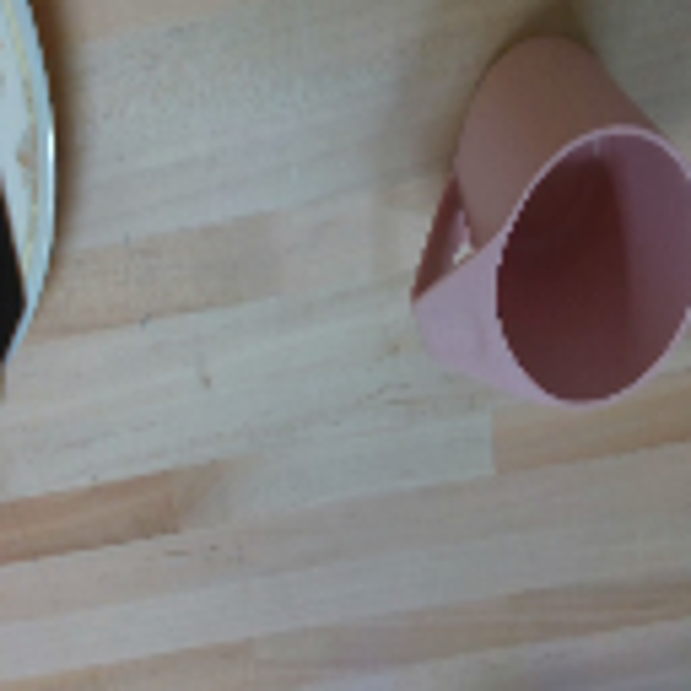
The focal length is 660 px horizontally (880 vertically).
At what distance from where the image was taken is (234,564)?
16.45 inches

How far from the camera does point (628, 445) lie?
38.8cm

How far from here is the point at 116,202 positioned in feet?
1.101

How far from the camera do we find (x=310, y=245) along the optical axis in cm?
34.4

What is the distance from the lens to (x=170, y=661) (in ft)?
1.464

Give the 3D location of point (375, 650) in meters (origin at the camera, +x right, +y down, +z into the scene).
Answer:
(0.019, 0.152, 0.444)

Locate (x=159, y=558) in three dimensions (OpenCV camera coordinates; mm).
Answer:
(-116, 100, 416)

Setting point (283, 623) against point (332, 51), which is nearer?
point (332, 51)

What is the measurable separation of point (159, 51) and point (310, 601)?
0.861ft

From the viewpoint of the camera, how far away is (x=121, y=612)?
0.431 meters

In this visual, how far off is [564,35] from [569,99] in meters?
0.068

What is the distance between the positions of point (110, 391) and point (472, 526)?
0.221m

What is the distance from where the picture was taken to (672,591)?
1.398 feet

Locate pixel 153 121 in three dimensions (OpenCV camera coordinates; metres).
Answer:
(-0.092, -0.080, 0.321)

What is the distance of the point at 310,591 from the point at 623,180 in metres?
0.259

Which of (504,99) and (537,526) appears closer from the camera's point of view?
(504,99)

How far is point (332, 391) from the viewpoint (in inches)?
14.75

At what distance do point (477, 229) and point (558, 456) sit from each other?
16.0 cm

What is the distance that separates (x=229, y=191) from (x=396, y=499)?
169 mm

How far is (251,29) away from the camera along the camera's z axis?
30.6 centimetres
